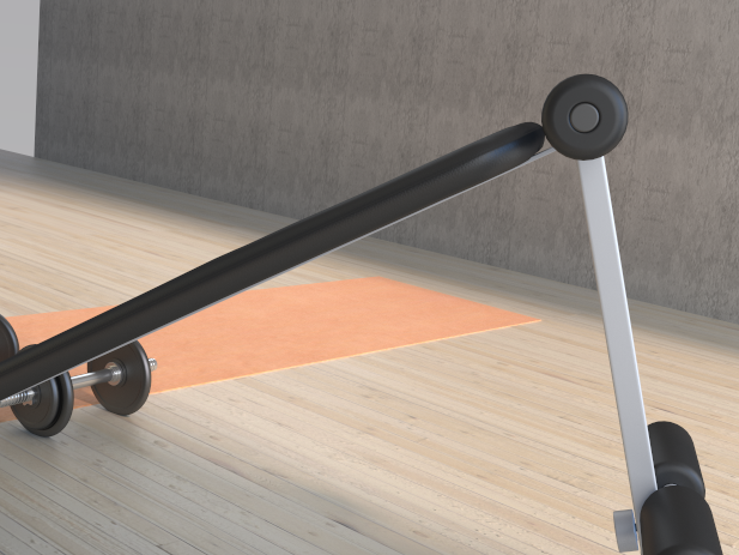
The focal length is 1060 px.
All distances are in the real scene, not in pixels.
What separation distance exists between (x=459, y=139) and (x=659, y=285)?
108 cm

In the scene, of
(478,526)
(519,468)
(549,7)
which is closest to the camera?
(478,526)

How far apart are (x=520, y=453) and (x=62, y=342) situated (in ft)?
3.90

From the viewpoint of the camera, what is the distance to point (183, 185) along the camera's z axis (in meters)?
5.72

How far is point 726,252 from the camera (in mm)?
3678

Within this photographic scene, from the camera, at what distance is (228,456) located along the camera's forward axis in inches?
78.7

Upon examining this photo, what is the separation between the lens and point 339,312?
326cm

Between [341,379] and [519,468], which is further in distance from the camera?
[341,379]

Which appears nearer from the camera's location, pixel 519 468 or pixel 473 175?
pixel 473 175

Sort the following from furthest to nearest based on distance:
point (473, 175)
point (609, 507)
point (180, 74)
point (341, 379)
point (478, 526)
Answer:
point (180, 74) → point (341, 379) → point (609, 507) → point (478, 526) → point (473, 175)

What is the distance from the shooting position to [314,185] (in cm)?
504

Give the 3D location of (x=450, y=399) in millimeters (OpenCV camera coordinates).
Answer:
(191, 286, 2480)

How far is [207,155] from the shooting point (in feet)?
18.3

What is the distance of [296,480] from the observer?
1913 millimetres

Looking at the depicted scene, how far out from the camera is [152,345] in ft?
8.82

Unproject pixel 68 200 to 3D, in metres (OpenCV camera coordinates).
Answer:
(-1.41, -0.36, 5.02)

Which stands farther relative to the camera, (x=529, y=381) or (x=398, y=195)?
(x=529, y=381)

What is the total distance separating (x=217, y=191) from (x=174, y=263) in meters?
1.80

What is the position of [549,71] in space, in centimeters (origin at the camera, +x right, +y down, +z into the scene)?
(70, -80, 411)

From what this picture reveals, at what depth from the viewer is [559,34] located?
13.3 ft

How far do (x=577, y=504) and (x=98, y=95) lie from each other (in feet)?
16.1

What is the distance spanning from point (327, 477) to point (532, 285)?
2214 millimetres

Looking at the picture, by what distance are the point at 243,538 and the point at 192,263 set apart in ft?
7.36
